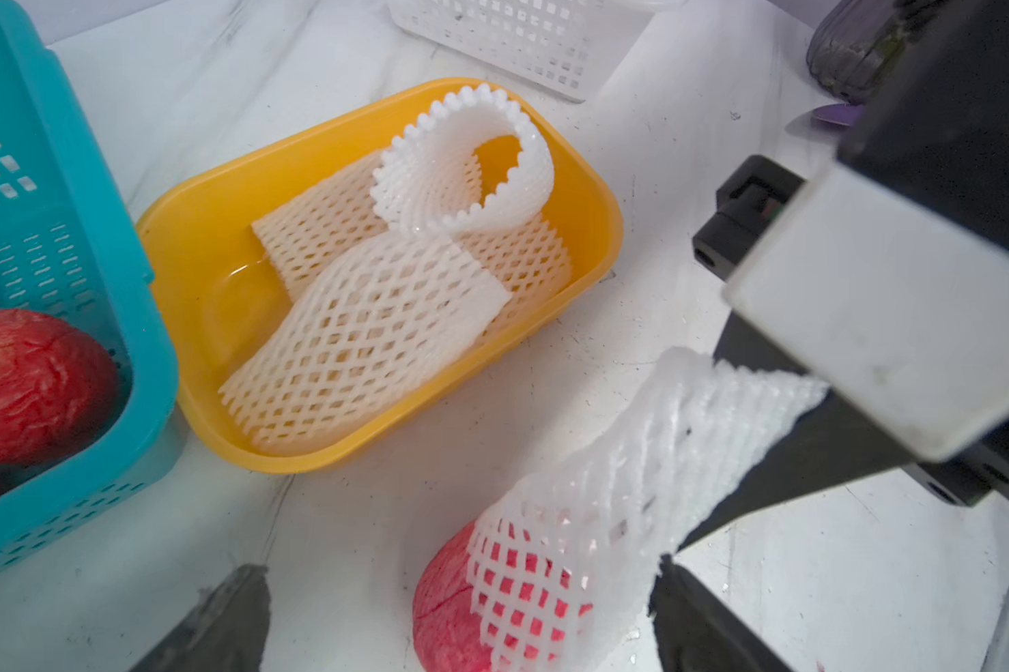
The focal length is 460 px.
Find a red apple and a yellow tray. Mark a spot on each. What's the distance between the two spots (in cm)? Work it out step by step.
Red apple: at (12, 383), depth ≈ 19.4 cm
Yellow tray: at (222, 298), depth ≈ 27.9 cm
Offset in the image plane ≈ 5.8 cm
Depth offset = 27.9 - 19.4 = 8.5 cm
Total distance = √(offset in the image plane² + depth offset²) = √(5.8² + 8.5²) = 10.3 cm
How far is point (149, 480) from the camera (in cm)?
22.4
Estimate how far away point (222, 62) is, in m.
0.376
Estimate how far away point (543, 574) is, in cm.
13.1
